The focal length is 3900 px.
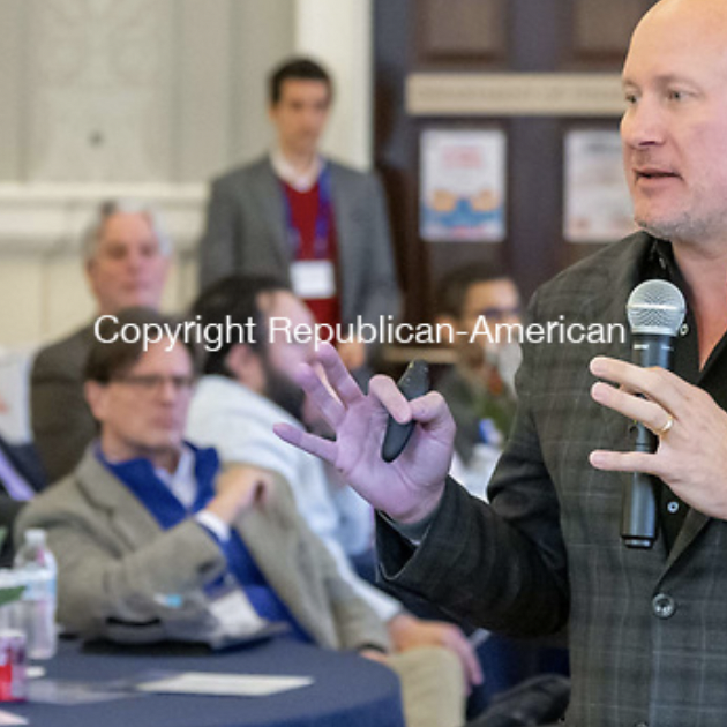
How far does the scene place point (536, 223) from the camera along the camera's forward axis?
1619cm

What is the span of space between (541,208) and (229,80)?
150 cm

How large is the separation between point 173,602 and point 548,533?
379 centimetres

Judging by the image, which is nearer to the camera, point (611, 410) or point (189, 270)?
point (611, 410)

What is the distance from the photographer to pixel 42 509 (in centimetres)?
806

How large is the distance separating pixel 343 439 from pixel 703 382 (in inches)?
13.3

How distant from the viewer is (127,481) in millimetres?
8205

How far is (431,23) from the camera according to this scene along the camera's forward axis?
52.4 feet

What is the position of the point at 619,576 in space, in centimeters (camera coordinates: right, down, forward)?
(24, 20, 362)

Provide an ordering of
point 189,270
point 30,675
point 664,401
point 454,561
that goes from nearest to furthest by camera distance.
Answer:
point 664,401, point 454,561, point 30,675, point 189,270

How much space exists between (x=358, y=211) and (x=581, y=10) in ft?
5.93

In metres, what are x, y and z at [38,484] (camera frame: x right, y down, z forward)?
(-0.94, 0.35, 11.32)

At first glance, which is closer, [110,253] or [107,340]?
[107,340]

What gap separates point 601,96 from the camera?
15942mm

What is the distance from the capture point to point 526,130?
52.8 ft

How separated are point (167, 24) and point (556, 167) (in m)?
1.78

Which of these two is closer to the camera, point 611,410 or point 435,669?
point 611,410

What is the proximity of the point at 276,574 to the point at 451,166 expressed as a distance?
297 inches

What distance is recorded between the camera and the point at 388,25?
16.0 meters

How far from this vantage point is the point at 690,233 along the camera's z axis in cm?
361

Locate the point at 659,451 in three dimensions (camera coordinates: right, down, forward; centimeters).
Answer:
(24, 7, 319)

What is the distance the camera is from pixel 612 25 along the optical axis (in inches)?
627

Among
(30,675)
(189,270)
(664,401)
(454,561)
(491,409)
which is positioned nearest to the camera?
(664,401)
